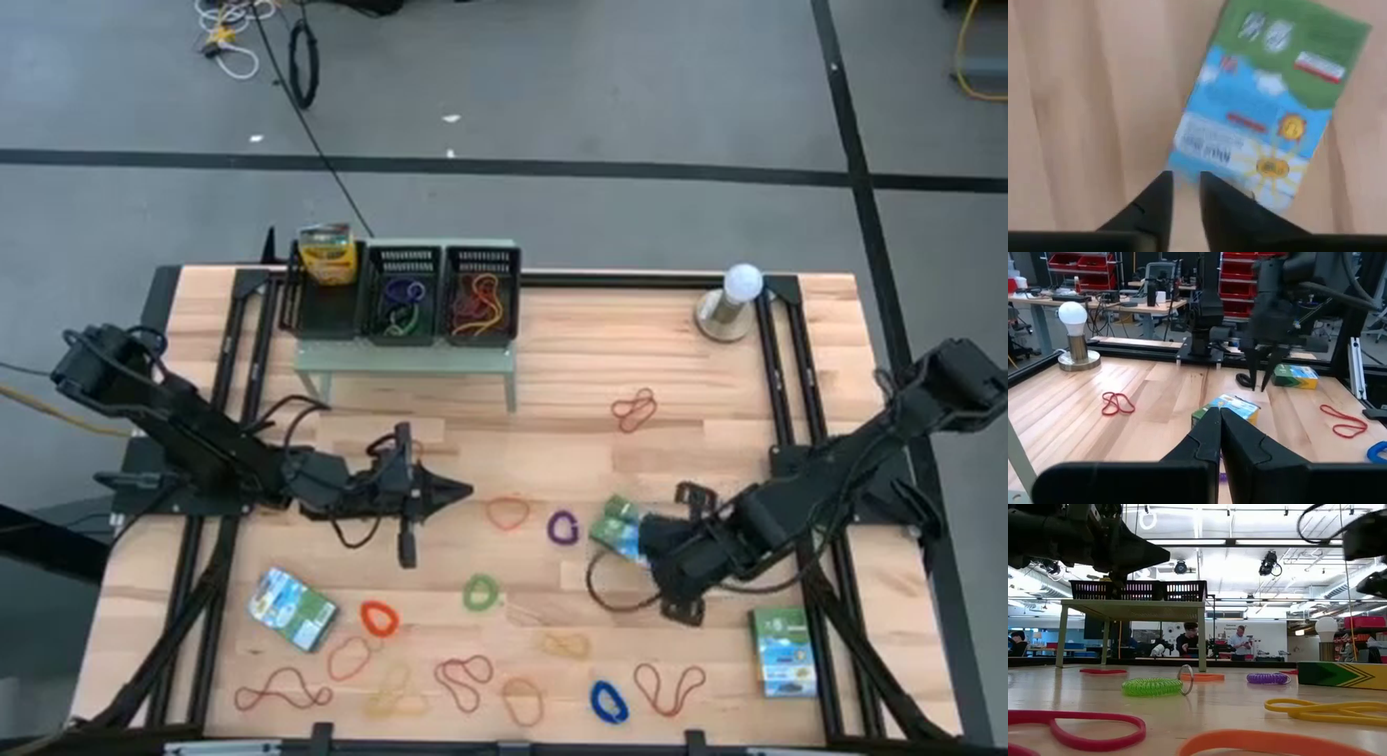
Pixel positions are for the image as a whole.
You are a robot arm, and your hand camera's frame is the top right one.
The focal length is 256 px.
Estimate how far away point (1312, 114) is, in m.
0.129
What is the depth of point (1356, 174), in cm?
15.9
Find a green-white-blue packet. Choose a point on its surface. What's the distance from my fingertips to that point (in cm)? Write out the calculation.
Where the fingertips would meet: pixel (1190, 181), depth ≈ 10.9 cm
Green-white-blue packet: pixel (1262, 104), depth ≈ 12.9 cm
Forward = object depth - fingertip depth = 12.9 - 10.9 = 2.0 cm
Right of the fingertips ≈ 3.8 cm
Down from the fingertips ≈ -3.5 cm
Distance = √(forward² + right² + down²) = √(2.0² + 3.8² + (-3.5)²) = 5.5 cm
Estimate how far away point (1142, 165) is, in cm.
15.9
